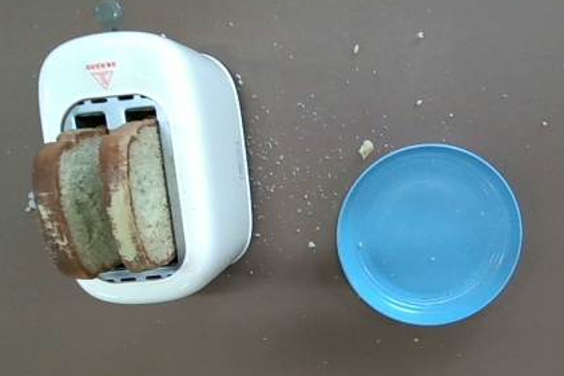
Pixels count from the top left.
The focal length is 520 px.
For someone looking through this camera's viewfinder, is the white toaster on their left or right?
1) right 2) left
2
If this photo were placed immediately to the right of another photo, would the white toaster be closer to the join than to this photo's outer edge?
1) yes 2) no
1
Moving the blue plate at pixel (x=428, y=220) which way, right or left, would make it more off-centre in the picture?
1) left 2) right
2
